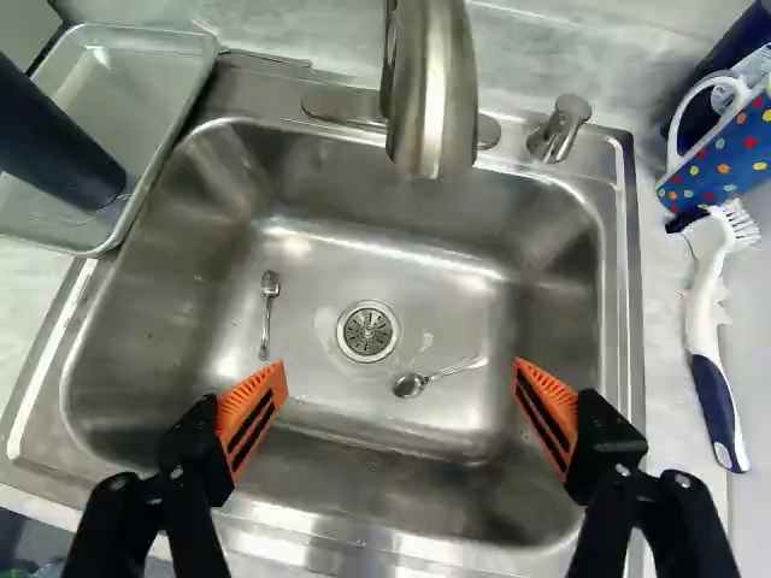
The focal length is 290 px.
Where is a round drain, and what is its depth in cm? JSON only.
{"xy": [366, 331], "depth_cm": 51.4}
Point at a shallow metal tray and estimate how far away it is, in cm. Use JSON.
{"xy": [127, 84], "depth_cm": 38.2}
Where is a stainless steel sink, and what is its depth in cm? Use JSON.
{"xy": [327, 266], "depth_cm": 53.4}
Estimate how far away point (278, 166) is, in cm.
42.7
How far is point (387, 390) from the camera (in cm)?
48.7
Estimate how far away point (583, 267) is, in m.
0.363
